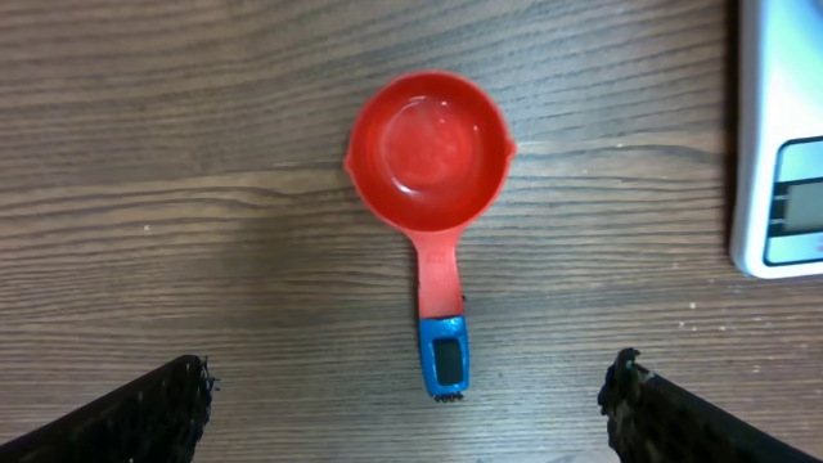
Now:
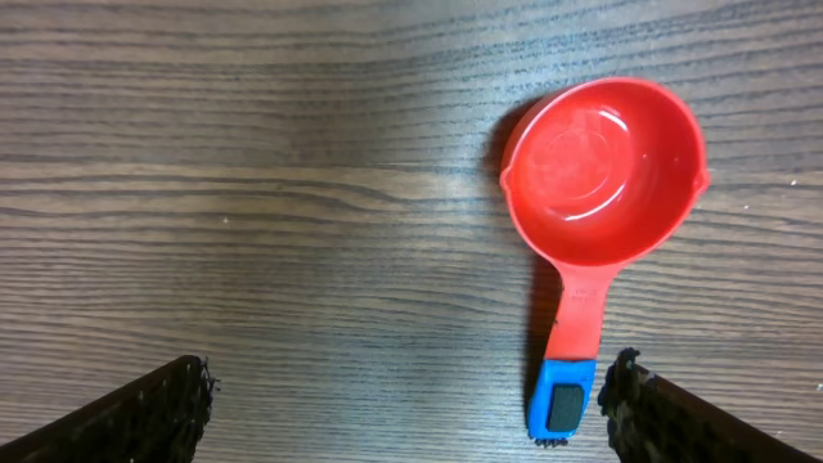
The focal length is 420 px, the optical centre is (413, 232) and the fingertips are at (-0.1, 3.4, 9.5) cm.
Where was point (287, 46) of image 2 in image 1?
[179, 78]
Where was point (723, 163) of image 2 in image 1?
[557, 135]
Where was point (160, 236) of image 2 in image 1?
[92, 246]
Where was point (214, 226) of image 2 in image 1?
[136, 234]
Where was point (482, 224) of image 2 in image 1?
[359, 208]
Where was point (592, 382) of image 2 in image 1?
[466, 336]
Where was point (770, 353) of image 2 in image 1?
[632, 298]
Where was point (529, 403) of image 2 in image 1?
[422, 363]
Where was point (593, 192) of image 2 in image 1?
[445, 169]
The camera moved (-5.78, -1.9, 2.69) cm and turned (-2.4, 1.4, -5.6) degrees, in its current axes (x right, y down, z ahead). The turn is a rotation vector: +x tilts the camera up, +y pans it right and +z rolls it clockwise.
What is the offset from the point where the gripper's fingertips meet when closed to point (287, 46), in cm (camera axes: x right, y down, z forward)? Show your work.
Same point in image 1: (179, 78)
Lens distortion: small
Without the rotation = (179, 78) rotated by (2.4, -1.4, 5.6) degrees = (179, 32)
Parallax in x = 179 - 287 = -108 px
Pixels from centre = 179 - 413 = -234 px
Depth = (focal length * move right - pixels from centre * move ahead) / parallax = (420 * (-5.78) - (-234) * 2.69) / (-108) = (-2427.6 - (-629.46)) / (-108) = -1798.14 / (-108) = 16.6 cm
Right of the camera = (x - centre x) * depth / focal length = (287 - 413) * 16.6 / 420 = -5.0 cm
Down from the camera = (y - centre y) * depth / focal length = (46 - 232) * 16.6 / 420 = -7.4 cm
Offset = (right, down, depth) - fingertips = (-5.0, -7.4, 16.6) - (-0.1, 3.4, 9.5) = (-4.9, -10.8, 7.1) cm
Between the fingers? no
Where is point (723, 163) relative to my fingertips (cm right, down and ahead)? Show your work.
Same point in image 1: (557, 135)
Lens distortion: small
Without the rotation = (557, 135) rotated by (2.4, -1.4, 5.6) degrees = (557, 131)
Parallax in x = 557 - 723 = -166 px
Pixels from centre = 557 - 413 = 144 px
Depth = (focal length * move right - pixels from centre * move ahead) / parallax = (420 * (-5.78) - 144 * 2.69) / (-166) = (-2427.6 - 387.36) / (-166) = -2814.96 / (-166) = 17.0 cm
Right of the camera: about 12.7 cm
Down from the camera: about -2.8 cm
Offset = (right, down, depth) - fingertips = (12.7, -2.8, 17.0) - (-0.1, 3.4, 9.5) = (12.8, -6.2, 7.5) cm
Between the fingers? no
